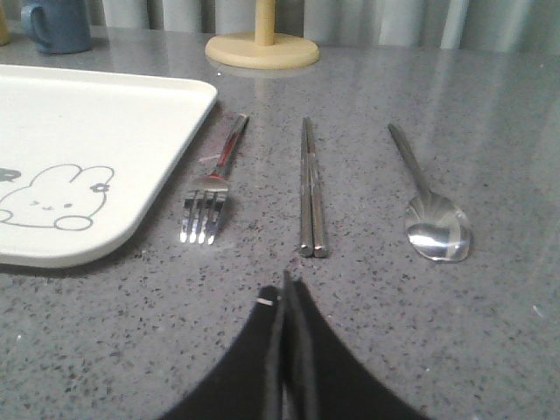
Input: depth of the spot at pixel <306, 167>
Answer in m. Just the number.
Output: 0.304
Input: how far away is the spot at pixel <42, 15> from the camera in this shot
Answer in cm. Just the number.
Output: 49.7
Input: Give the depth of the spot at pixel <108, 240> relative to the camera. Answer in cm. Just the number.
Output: 20.6
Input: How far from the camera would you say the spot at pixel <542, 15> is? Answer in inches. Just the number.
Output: 24.5
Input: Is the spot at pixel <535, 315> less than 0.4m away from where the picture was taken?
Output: Yep.
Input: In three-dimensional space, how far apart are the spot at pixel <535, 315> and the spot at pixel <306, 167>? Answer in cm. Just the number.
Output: 16.2
